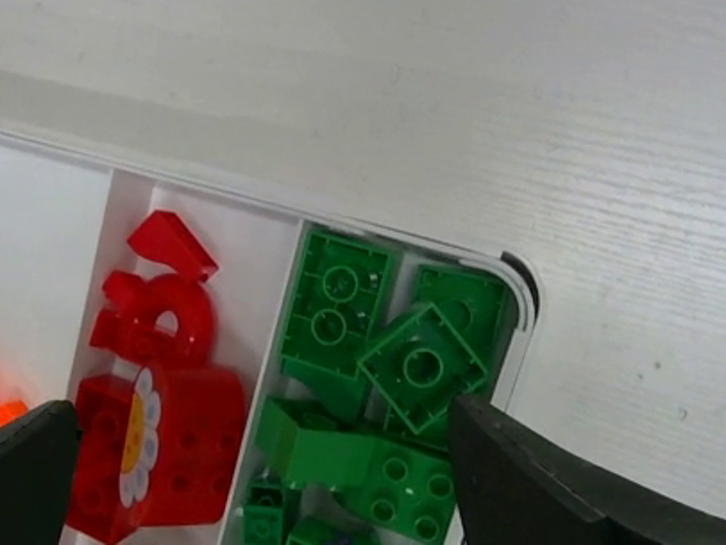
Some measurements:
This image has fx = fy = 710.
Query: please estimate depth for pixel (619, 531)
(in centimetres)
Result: 7.8 cm or so.
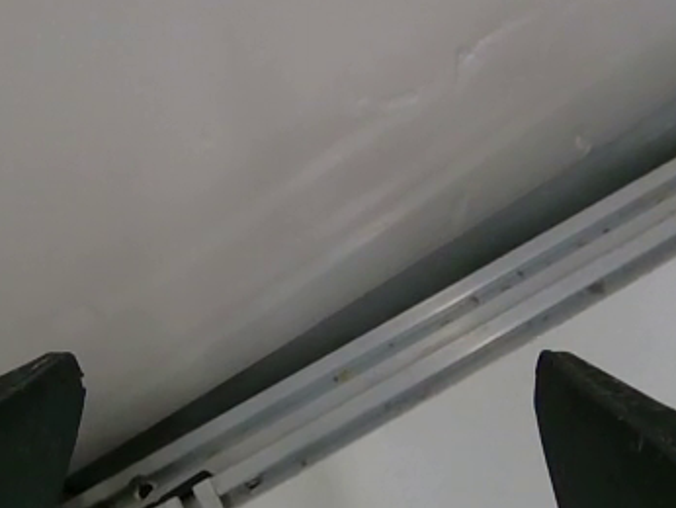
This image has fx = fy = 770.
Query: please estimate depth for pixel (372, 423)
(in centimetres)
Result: 36.8 cm or so.
